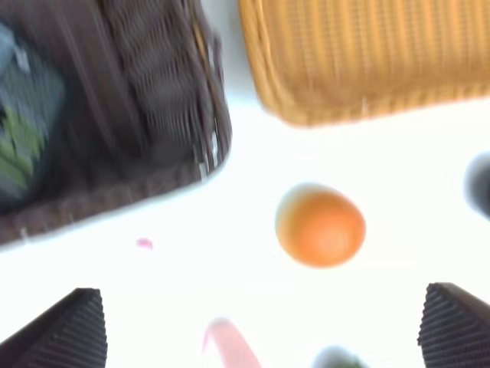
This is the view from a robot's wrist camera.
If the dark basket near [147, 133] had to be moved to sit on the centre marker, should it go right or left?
right
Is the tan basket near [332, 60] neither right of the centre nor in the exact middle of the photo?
no
